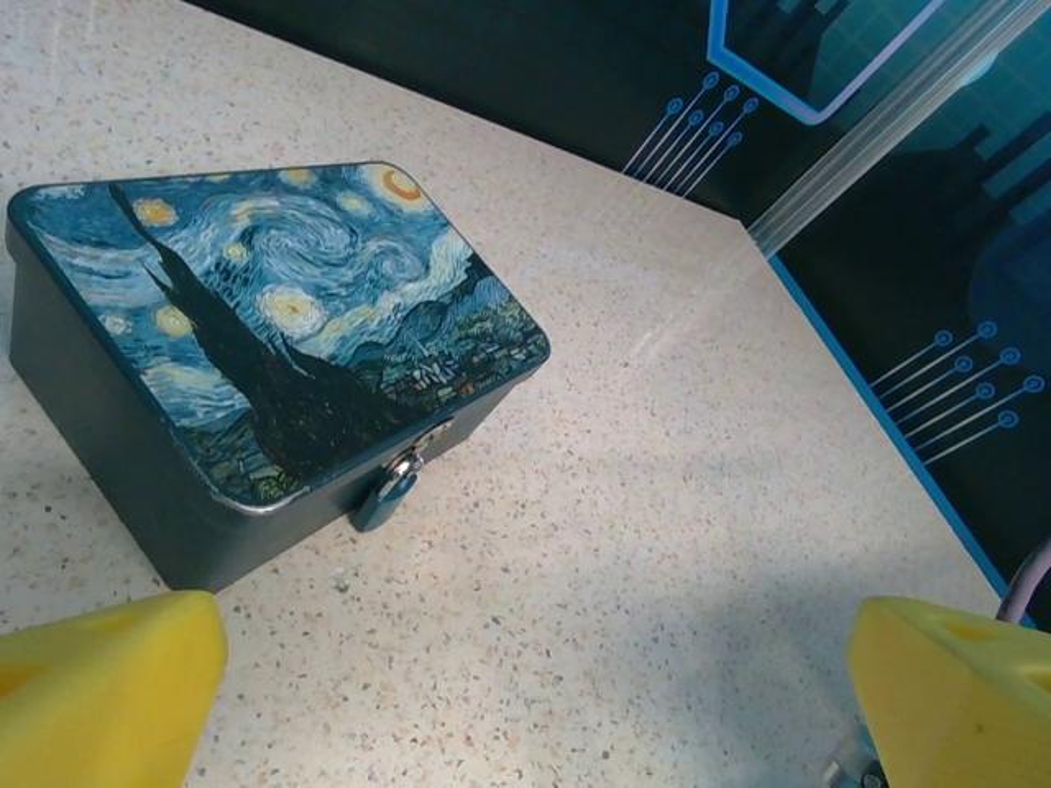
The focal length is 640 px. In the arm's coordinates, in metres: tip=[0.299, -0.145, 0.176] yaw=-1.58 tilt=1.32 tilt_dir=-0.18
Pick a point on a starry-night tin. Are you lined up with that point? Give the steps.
Starry-night tin: pixel (253, 348)
Spot straight below the gripper: below the picture
Error right in the picture ≈ -0.052 m
Error up in the picture ≈ 0.114 m
Picture right, in the arm's axes = (cos(yaw), sin(yaw)) = (cos(-1.58), sin(-1.58)) = (-0.009, -1.000)
Picture up, in the arm's axes = (-sin(yaw), cos(yaw)) = (1.000, -0.009)
Move = error right × picture right + error up × picture up = -0.052 × (-0.009, -1.000) + 0.114 × (1.000, -0.009) = (0.114, 0.051) m
Target = tip + move = (0.299, -0.145) + (0.114, 0.051) = (0.413, -0.094) m
Length of the move = √(0.114² + 0.051²) = 0.125 m
Lined up (within 0.02 m)? 0.125 ≥ 0.02, so no
